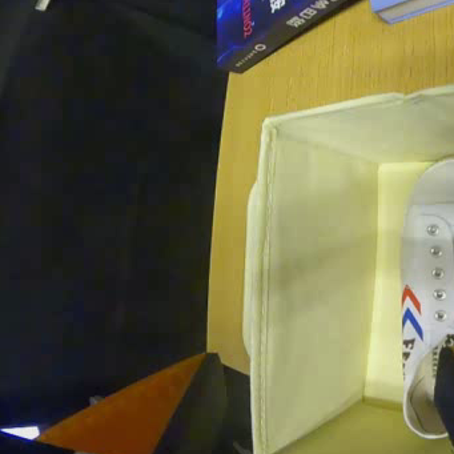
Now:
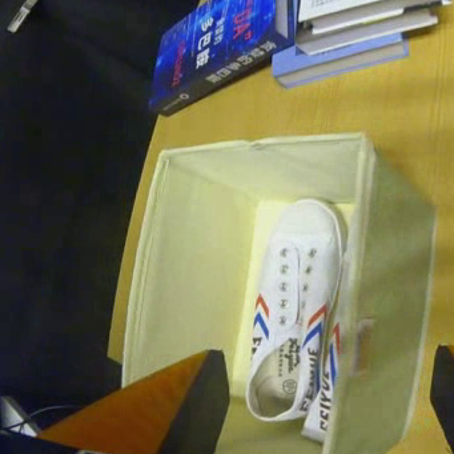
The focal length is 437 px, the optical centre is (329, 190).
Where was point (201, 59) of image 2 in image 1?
[276, 1]
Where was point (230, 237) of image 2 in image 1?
[358, 216]
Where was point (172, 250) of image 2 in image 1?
[295, 246]
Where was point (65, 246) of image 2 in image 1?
[140, 233]
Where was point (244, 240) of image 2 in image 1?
[372, 217]
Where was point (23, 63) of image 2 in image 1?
[60, 41]
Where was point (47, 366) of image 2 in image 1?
[135, 364]
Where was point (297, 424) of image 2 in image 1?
out of view
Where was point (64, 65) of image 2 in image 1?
[108, 37]
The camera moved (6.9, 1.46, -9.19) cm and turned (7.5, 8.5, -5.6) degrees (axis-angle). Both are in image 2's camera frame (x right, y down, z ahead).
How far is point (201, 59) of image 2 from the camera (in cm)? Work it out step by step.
Same point in image 1: (276, 1)
Lens distortion: too large to triangulate
Depth by eye ≈ 55.8 cm
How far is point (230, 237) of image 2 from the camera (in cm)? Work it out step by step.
Same point in image 1: (358, 216)
Lens distortion: too large to triangulate
Depth by eye ≈ 44.5 cm
